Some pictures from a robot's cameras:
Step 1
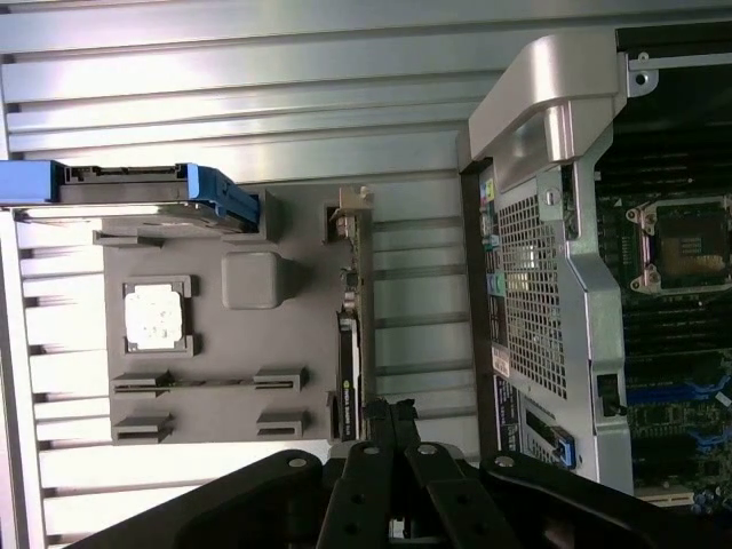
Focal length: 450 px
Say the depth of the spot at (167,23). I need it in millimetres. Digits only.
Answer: 370
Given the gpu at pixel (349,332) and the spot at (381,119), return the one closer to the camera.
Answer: gpu at pixel (349,332)
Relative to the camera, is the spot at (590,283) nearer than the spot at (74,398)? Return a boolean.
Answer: true
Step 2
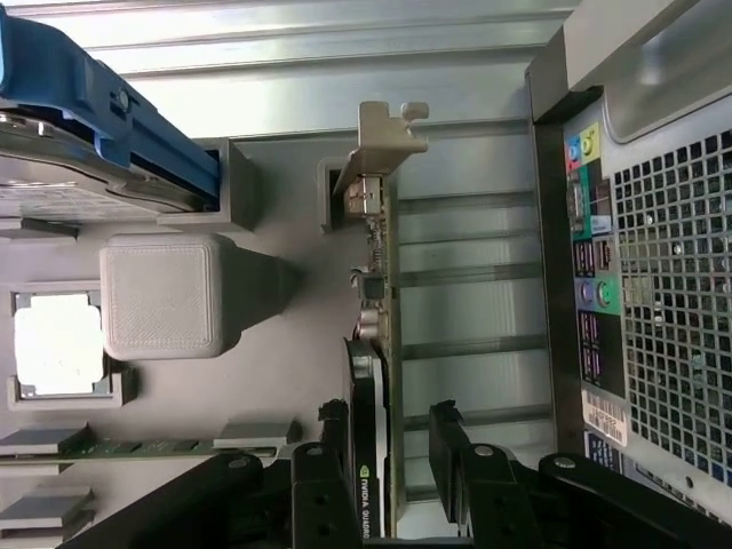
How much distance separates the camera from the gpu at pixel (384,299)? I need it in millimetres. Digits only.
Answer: 166
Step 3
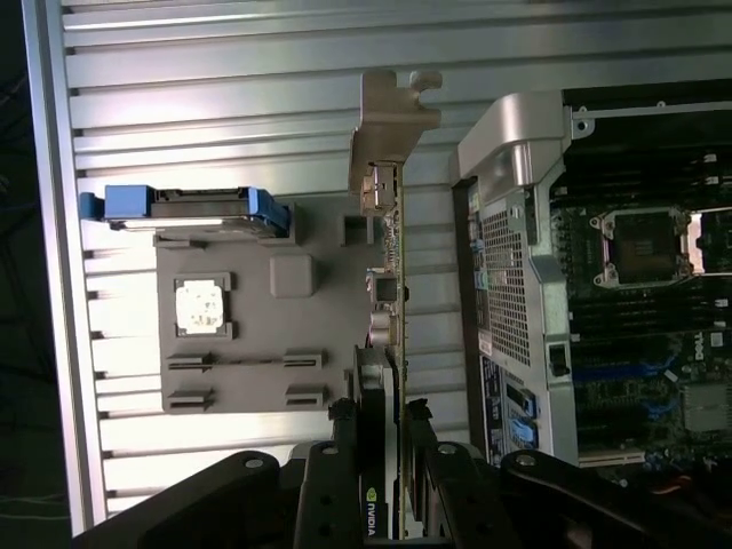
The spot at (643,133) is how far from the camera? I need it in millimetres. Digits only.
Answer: 342
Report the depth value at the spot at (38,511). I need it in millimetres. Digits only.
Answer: 1347
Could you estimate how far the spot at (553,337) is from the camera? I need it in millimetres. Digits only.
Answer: 280
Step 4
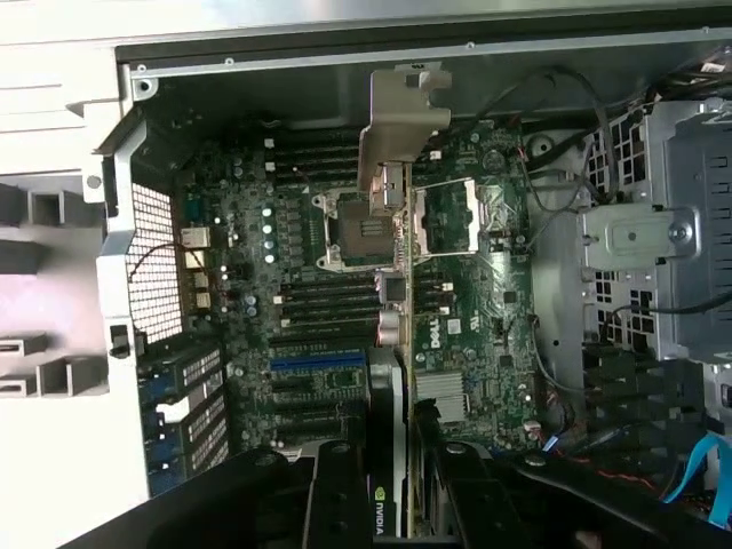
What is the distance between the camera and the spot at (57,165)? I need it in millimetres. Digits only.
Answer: 423
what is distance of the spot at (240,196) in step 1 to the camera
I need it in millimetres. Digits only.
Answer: 275
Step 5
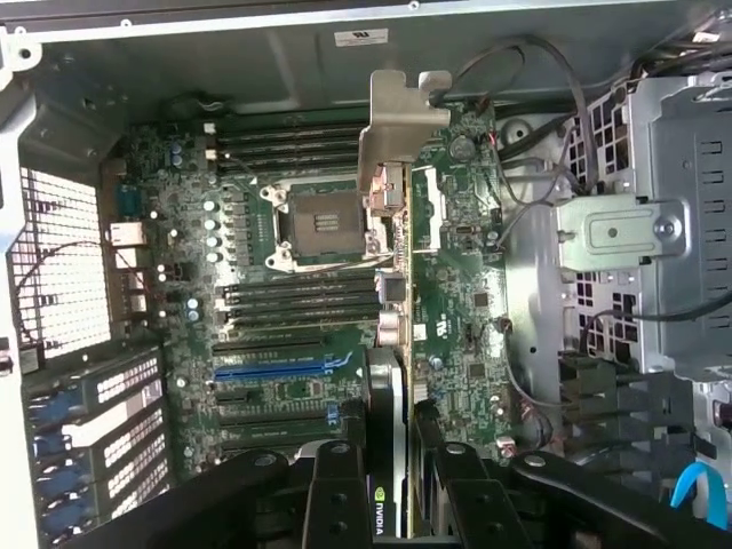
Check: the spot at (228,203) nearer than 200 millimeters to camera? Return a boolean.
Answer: false
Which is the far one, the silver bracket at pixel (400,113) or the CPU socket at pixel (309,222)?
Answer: CPU socket
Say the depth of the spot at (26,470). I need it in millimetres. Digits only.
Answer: 220
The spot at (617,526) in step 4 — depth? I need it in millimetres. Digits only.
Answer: 80
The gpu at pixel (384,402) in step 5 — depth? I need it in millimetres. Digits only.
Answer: 140
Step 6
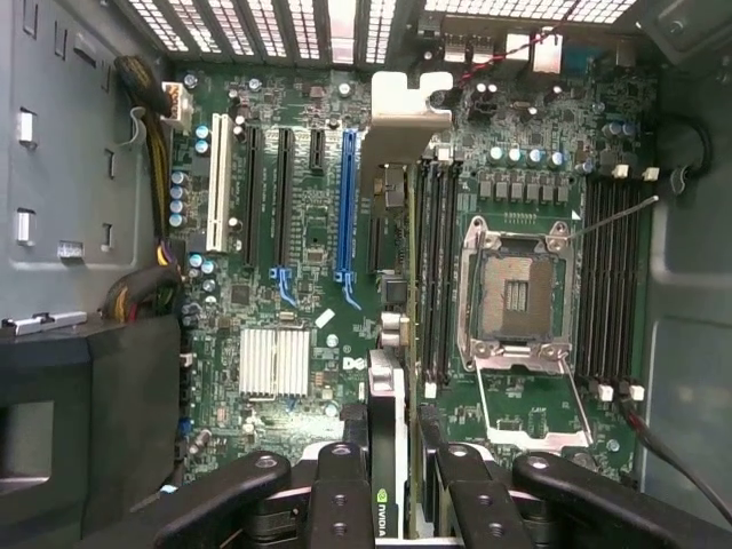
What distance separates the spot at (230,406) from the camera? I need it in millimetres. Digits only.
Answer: 297
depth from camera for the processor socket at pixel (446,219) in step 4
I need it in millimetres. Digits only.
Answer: 409
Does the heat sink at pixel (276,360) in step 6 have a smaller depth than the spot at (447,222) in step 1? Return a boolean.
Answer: true
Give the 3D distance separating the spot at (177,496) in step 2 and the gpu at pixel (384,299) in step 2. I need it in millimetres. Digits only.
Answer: 97
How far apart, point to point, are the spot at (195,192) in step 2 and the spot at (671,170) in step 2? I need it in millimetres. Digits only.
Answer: 176
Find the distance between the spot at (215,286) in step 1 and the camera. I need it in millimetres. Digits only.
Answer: 362
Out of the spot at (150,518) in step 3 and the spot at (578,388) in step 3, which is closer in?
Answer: spot at (150,518) in step 3
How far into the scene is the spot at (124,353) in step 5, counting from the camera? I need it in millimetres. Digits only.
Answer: 326
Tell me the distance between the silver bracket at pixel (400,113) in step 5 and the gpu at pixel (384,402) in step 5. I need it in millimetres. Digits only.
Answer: 86
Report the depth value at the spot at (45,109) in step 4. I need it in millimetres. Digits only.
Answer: 421
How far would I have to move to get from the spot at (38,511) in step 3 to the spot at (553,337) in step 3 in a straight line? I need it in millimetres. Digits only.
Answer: 1673
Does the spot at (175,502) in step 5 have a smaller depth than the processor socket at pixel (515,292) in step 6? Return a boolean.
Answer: true
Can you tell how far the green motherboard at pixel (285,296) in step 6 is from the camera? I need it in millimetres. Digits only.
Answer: 280
